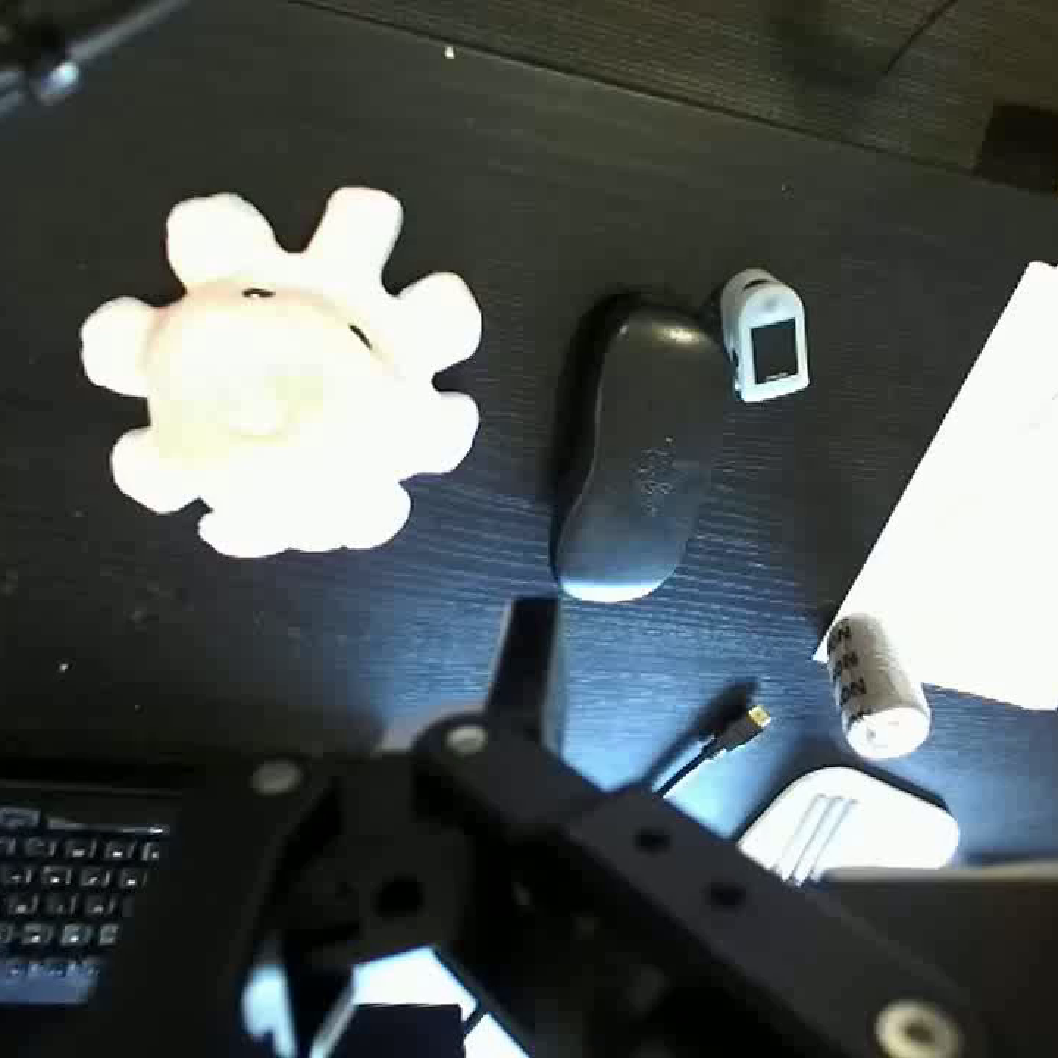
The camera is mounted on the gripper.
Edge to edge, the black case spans 9 centimetres.
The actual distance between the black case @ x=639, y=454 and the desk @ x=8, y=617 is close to 33 centimetres.
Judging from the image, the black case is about 17 centimetres long.
